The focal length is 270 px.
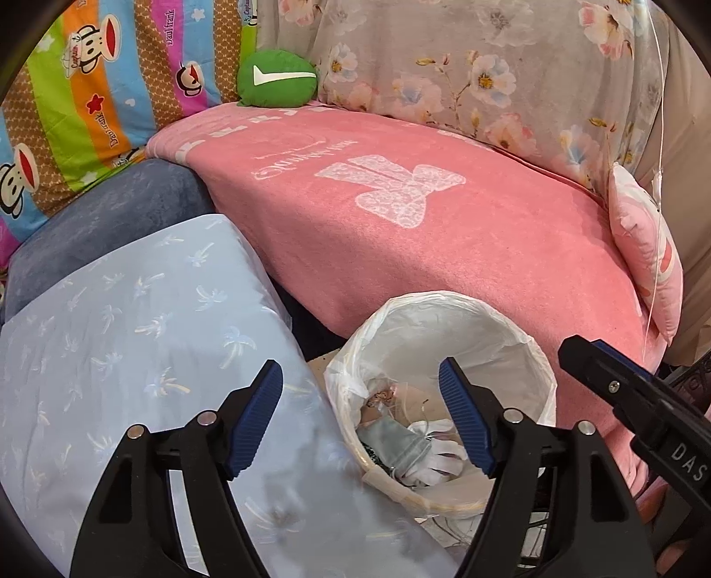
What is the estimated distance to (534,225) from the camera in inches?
16.76

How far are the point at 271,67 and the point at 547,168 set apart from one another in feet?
3.608

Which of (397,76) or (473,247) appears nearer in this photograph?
(473,247)

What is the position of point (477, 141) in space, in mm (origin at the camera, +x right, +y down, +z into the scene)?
(397, -509, 772)

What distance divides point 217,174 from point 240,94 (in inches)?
27.44

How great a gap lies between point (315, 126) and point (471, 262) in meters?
0.618

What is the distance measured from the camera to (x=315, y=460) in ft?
0.643

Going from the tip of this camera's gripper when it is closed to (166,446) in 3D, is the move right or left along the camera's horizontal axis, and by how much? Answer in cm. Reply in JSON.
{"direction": "left", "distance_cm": 6.3}

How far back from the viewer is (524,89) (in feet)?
1.721

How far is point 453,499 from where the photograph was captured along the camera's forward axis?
185 millimetres

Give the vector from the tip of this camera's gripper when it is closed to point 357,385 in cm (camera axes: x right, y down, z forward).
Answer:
(-0.4, 5.0, 10.4)

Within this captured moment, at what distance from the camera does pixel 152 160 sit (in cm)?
64.0

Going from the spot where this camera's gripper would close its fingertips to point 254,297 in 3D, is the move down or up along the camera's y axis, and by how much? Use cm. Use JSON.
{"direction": "up", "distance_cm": 2.6}

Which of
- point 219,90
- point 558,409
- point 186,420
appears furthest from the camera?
point 219,90

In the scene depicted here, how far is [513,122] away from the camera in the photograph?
2.052 feet

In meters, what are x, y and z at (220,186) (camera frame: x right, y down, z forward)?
(-0.312, -0.231, 0.514)

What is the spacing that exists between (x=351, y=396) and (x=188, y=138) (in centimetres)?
84.5

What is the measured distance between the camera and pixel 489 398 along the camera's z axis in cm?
8.4

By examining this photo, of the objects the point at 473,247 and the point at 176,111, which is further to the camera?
the point at 176,111

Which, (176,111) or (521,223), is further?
(176,111)

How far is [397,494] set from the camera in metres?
0.169

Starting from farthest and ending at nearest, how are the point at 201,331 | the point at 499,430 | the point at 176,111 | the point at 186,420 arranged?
the point at 176,111, the point at 201,331, the point at 186,420, the point at 499,430

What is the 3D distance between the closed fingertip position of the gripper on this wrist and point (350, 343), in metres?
0.132

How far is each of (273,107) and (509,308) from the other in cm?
111.4

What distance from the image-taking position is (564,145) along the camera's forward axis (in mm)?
562

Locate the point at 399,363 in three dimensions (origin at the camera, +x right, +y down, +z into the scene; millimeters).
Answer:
(57, 110, 401)
